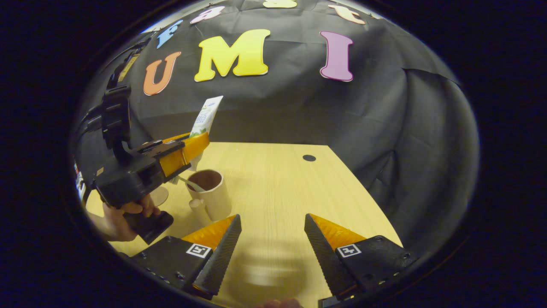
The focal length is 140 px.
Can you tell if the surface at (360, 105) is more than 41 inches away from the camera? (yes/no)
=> no
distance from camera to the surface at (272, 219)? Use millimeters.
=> 266 millimeters
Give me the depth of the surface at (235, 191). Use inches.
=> 13.5 inches
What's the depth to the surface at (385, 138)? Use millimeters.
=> 541 millimeters
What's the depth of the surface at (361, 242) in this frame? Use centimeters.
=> 6.4 centimeters
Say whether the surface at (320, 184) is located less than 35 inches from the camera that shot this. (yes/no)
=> yes
